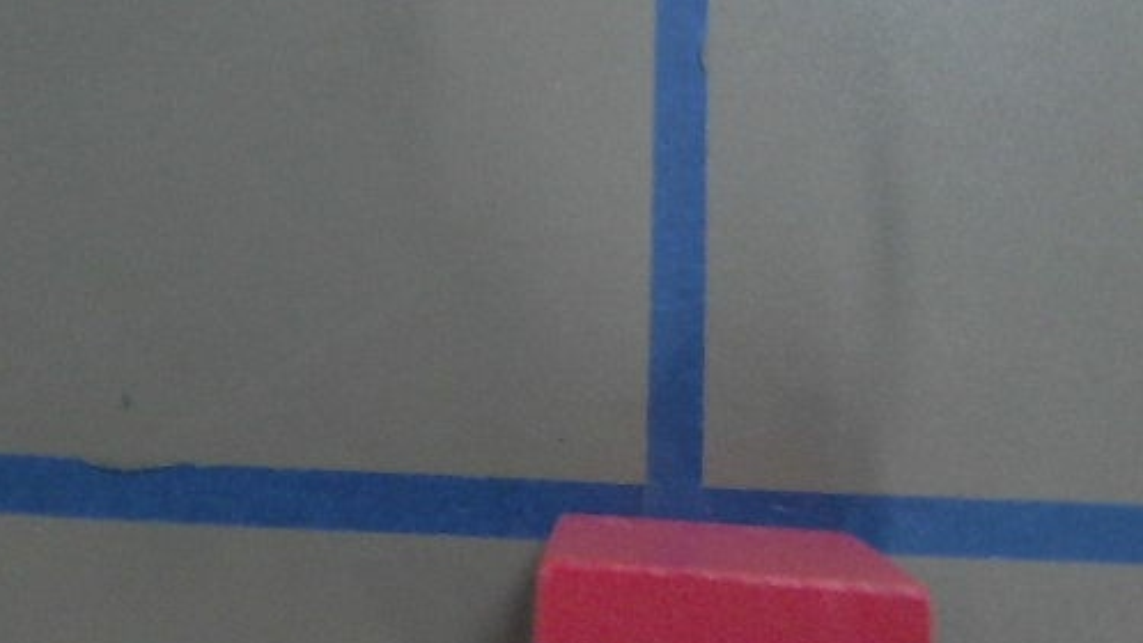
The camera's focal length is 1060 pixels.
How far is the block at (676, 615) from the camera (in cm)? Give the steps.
Real size ≈ 5.0 cm
Opposite edges: (535, 615), (930, 615)
Size in the image = 930 − 535 = 395 px
Depth = focal length × real size / size in the image = 1060 × 5.0 / 395 = 13.4 cm
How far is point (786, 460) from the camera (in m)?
0.189
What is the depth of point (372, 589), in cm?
18.4
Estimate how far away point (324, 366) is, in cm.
19.2
